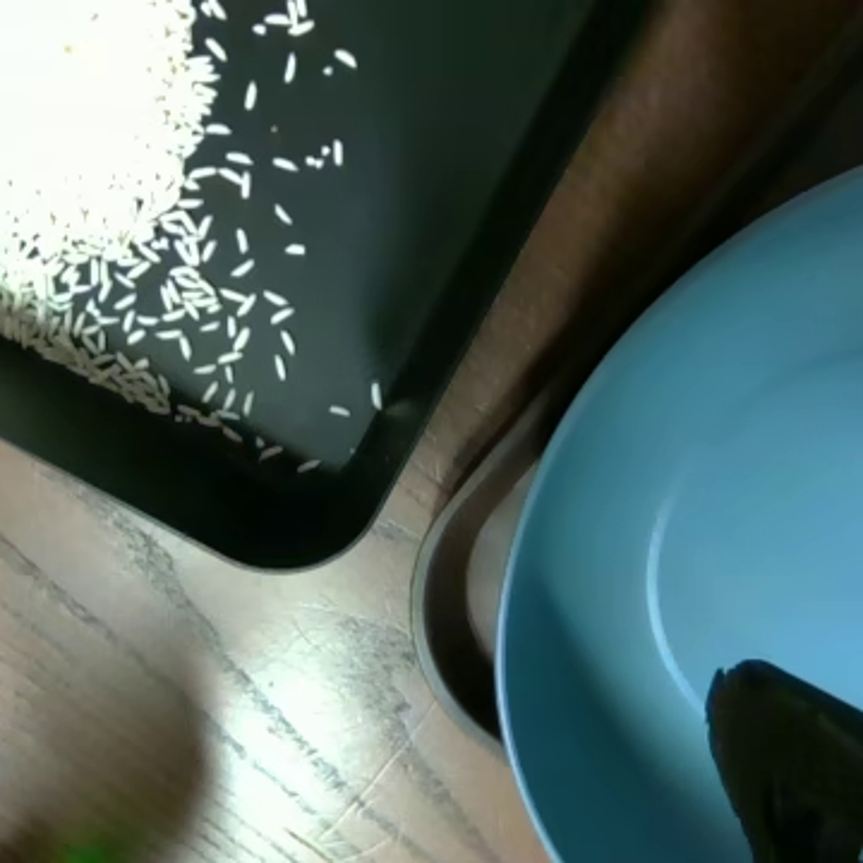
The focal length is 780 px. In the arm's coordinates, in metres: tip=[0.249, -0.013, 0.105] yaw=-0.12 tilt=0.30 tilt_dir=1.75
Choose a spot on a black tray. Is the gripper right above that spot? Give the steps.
Black tray: at (463, 106)
Where the gripper would land: (371, 523)
Offset right in the picture: about 0.019 m
Offset up in the picture: about 0.095 m
Picture right, in the arm's axes = (cos(yaw), sin(yaw)) = (cos(-0.12), sin(-0.12)) = (0.993, -0.120)
Picture up, in the arm's axes = (-sin(yaw), cos(yaw)) = (0.120, 0.993)
Move = offset right * picture right + offset up * picture up = 0.019 * (0.993, -0.120) + 0.095 * (0.120, 0.993) = (0.030, 0.092) m
Target = tip + move = (0.249, -0.013) + (0.030, 0.092) = (0.279, 0.079) m
Distance to move = sqrt(0.030^2 + 0.092^2) = 0.097 m
Lined up (within 0.02 m)? 0.097 >= 0.02, so no
